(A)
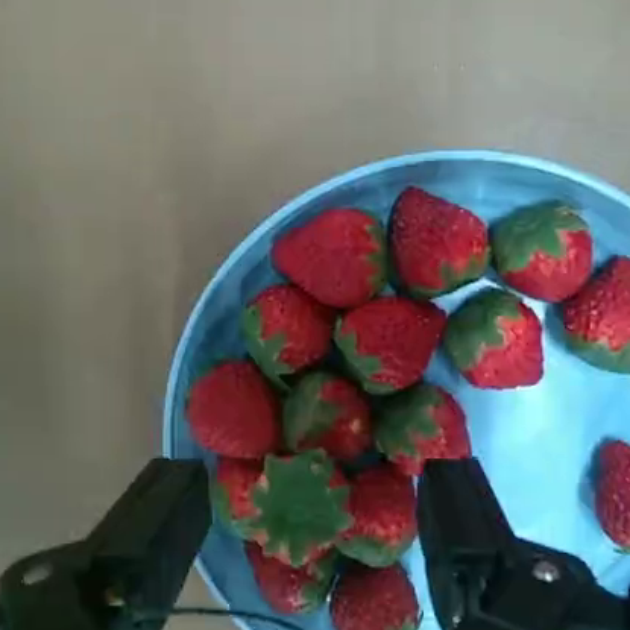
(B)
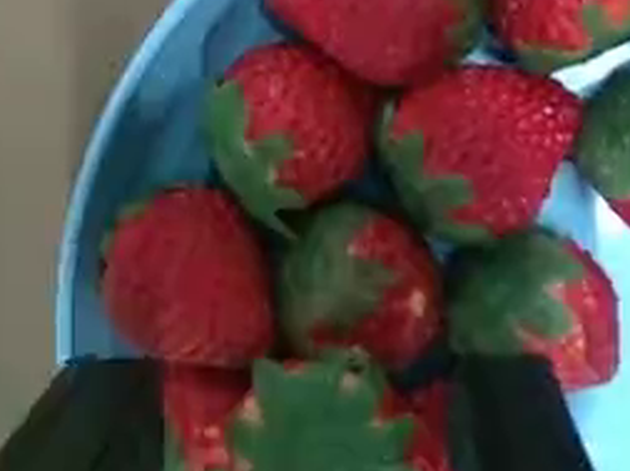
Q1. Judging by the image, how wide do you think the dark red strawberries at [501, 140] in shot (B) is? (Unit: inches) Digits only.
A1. 1.3

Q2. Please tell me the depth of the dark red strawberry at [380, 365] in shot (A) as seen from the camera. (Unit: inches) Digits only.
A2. 7.2

